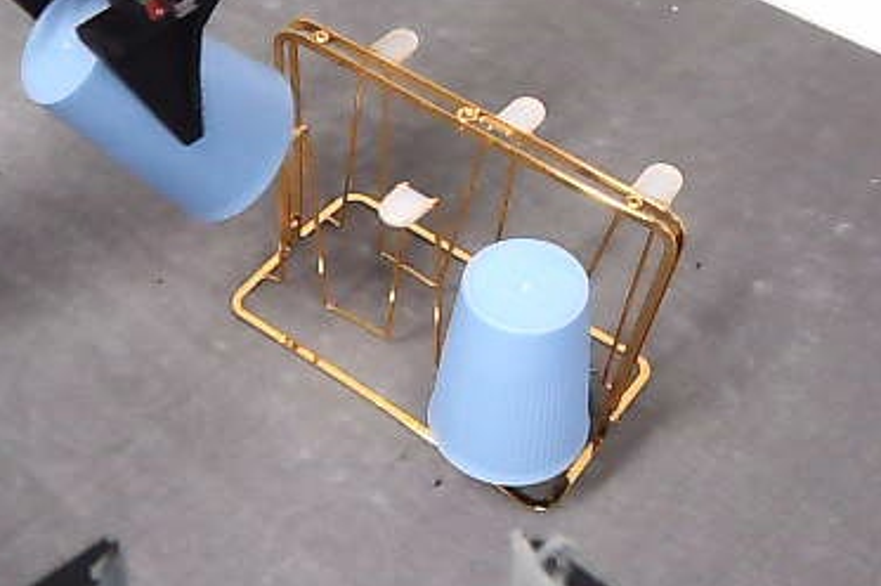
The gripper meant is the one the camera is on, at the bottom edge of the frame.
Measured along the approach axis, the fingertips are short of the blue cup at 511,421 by 331 millimeters.
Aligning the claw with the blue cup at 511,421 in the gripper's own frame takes 81 millimeters right and 131 millimeters down.
